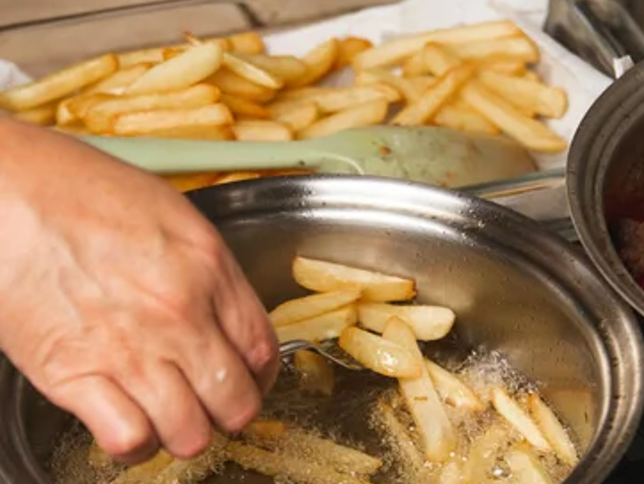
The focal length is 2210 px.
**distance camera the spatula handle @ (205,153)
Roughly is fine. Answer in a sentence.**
Seen from the camera, the spatula handle @ (205,153) lies at a depth of 96 centimetres.

